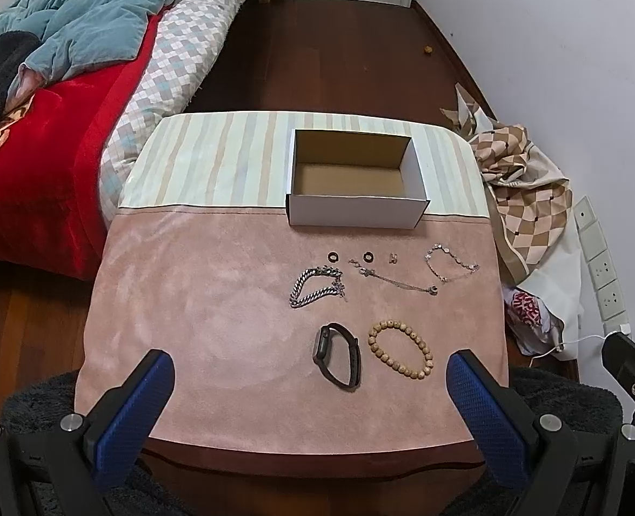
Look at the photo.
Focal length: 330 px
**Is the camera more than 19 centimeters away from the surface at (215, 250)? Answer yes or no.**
Yes.

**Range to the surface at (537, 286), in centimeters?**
Approx. 72.4 centimeters.

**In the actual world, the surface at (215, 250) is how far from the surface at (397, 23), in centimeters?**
Approx. 209.2 centimeters.

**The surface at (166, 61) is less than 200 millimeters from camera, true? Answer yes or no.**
No.

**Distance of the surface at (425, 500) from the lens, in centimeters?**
Approx. 65.5 centimeters.

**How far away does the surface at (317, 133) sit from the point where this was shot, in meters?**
Approx. 0.461 meters.

